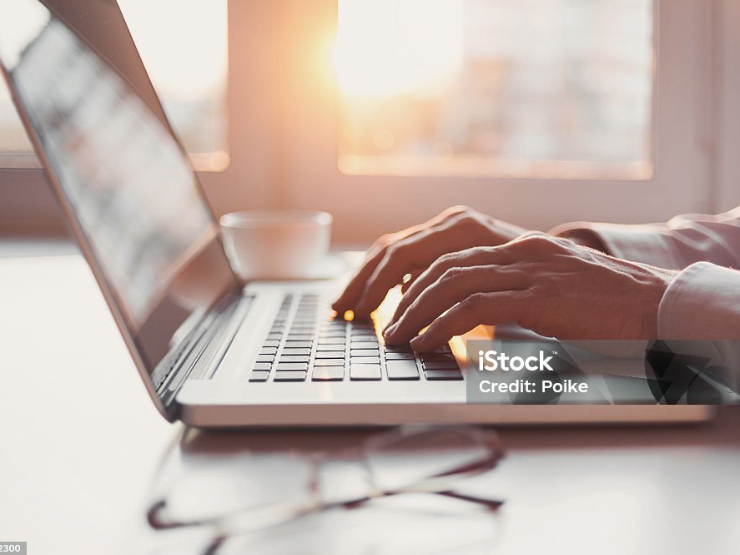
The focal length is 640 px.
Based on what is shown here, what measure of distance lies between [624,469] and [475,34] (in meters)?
1.10

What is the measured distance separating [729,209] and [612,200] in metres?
0.21

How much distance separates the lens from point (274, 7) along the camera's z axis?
1.16 m

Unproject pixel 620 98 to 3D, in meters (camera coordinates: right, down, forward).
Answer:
(0.49, -0.35, 1.25)

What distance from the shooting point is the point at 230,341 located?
52 centimetres

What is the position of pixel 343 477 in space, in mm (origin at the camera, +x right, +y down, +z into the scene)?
(-14, 102, 328)

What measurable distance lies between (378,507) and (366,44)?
110 cm

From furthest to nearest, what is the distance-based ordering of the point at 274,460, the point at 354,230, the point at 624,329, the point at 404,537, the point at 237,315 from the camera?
the point at 354,230 > the point at 237,315 > the point at 624,329 > the point at 274,460 > the point at 404,537

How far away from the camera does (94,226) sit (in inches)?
15.2

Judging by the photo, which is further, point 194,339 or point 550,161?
point 550,161

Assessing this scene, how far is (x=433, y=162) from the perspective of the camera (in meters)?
1.32

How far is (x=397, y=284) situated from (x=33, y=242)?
824mm

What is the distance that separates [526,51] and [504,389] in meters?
1.04

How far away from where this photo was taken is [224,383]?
0.40m

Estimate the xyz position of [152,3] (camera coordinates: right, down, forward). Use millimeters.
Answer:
(-412, -518, 1224)

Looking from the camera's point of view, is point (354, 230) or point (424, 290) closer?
point (424, 290)

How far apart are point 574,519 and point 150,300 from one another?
0.31 m

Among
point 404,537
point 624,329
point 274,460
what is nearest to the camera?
point 404,537

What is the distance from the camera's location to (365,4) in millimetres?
1232

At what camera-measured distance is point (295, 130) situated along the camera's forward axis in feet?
3.88

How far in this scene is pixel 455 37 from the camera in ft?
4.18

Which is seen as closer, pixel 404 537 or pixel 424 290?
pixel 404 537

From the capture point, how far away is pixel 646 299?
0.47 m
